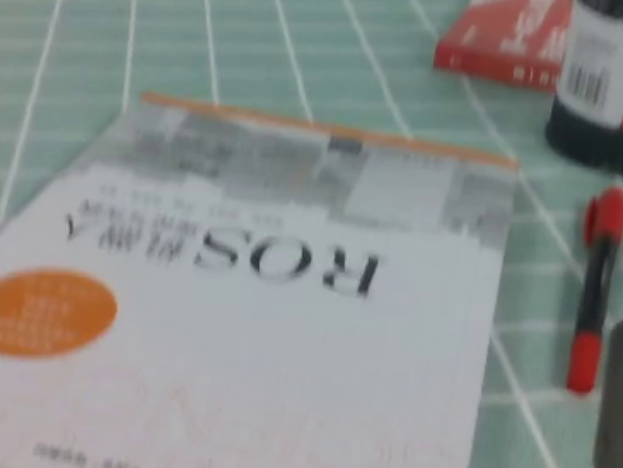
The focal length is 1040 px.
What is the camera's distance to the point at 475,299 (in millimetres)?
408

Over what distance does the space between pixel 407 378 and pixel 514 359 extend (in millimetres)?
59

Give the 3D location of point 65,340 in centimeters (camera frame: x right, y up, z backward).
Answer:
(-8.7, -3.8, -37.0)

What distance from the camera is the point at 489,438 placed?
364 mm

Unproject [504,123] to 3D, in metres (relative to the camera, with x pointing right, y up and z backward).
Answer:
(0.109, 0.062, -0.583)

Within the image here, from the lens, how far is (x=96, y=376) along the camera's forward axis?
0.355 meters

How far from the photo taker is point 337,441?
33.5 centimetres

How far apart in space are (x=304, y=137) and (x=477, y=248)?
0.121 meters

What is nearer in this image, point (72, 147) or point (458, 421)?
point (458, 421)

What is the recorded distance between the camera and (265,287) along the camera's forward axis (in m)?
0.406

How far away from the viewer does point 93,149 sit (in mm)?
497

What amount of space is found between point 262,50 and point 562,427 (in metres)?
0.370

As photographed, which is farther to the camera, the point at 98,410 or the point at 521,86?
the point at 521,86

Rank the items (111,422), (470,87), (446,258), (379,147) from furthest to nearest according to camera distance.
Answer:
1. (470,87)
2. (379,147)
3. (446,258)
4. (111,422)

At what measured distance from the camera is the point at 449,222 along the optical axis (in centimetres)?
45.6

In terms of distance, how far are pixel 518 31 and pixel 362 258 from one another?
304 millimetres

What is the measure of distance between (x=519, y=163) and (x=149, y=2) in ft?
1.066

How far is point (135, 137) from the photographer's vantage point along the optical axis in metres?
0.510

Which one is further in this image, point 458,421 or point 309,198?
point 309,198

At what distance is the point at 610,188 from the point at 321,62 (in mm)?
227

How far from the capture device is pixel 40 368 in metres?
0.357

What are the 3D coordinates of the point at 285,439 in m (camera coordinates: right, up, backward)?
(-0.008, -0.065, -0.334)

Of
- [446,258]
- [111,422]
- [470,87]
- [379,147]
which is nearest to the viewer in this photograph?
[111,422]
